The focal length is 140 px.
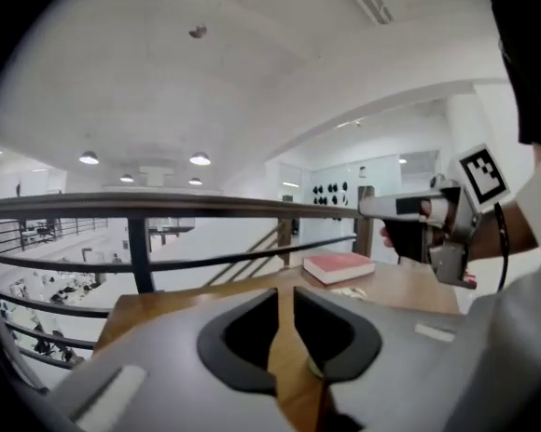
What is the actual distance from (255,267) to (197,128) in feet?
13.01

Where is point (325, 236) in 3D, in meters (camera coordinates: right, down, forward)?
(1.584, 0.609, 3.853)

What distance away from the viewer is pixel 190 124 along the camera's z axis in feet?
10.38

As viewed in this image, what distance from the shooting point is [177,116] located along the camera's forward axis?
2778mm

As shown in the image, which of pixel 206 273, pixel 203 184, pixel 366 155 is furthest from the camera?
pixel 203 184

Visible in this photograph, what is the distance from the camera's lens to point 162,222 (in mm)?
5352

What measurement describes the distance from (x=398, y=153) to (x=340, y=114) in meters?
2.05

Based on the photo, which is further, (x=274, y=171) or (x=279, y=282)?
(x=274, y=171)

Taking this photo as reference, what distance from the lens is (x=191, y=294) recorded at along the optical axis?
0.34m

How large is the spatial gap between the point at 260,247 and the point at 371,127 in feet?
12.01

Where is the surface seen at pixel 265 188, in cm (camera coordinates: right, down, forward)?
(-12.6, -66.4, 333.6)

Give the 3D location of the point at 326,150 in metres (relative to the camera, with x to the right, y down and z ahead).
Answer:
(1.638, -1.958, 3.728)

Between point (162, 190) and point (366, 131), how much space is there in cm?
725.0

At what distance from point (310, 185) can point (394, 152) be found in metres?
2.55

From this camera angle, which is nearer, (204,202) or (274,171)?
(204,202)

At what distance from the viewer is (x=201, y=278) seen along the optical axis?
1735mm

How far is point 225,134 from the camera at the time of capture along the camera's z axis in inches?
151.71

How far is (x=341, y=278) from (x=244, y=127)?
4.33m

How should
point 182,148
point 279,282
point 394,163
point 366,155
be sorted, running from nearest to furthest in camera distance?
point 279,282 < point 394,163 < point 366,155 < point 182,148

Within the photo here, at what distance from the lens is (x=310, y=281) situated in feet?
1.47

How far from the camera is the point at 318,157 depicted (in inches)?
157.47

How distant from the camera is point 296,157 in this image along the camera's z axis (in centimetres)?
389.3
